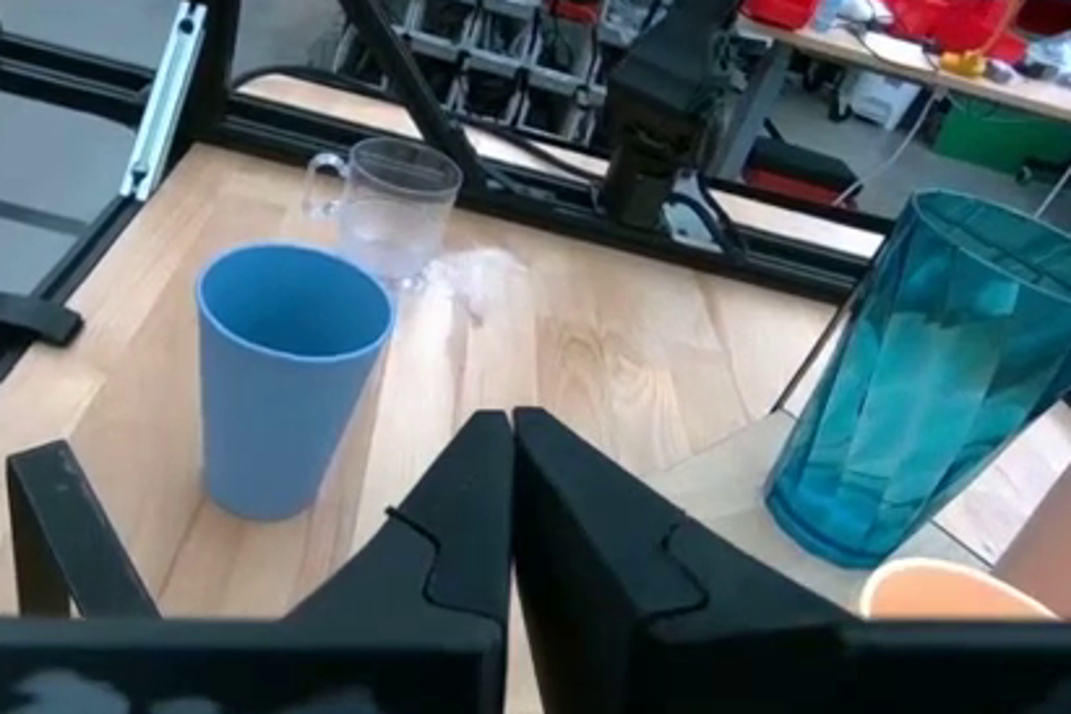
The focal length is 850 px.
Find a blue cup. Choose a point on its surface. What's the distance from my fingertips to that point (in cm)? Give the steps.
Where the fingertips would meet: at (505, 443), depth ≈ 10.9 cm
Blue cup: at (295, 308), depth ≈ 38.6 cm
Forward = object depth - fingertip depth = 38.6 - 10.9 = 27.7 cm
Right of the fingertips ≈ -6.9 cm
Down from the fingertips ≈ -1.4 cm
Distance = √(forward² + right² + down²) = √(27.7² + (-6.9)² + (-1.4)²) = 28.6 cm
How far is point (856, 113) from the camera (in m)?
4.236
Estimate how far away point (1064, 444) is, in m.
0.608
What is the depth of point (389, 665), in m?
0.034
